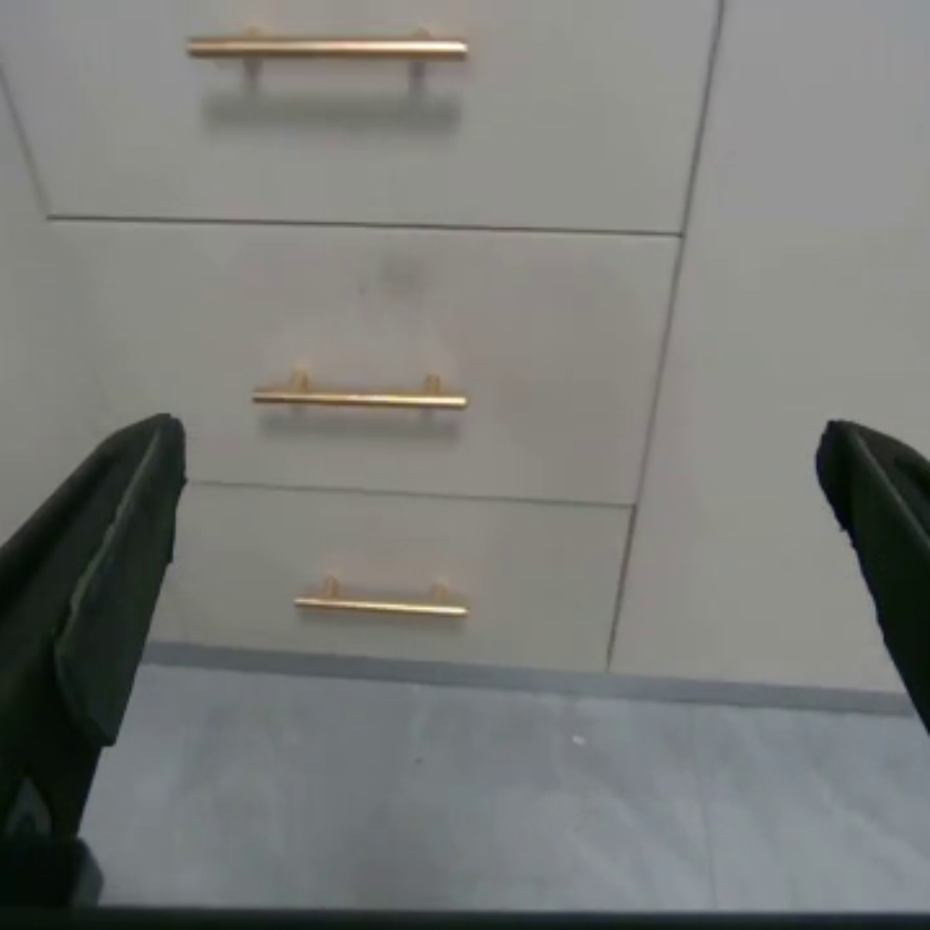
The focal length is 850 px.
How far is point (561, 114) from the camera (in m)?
0.476
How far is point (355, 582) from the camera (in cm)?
76.2
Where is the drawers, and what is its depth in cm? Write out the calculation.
Position in the image: (373, 324)
Edges: (101, 355), (653, 370)
Apparent size = √((653 - 101)² + (370 - 355)²) = 552 px
Real size ≈ 39.9 cm
Distance = focal length × real size / apparent size = 850 × 39.9 / 552 = 61.4 cm
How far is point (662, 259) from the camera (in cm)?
52.3
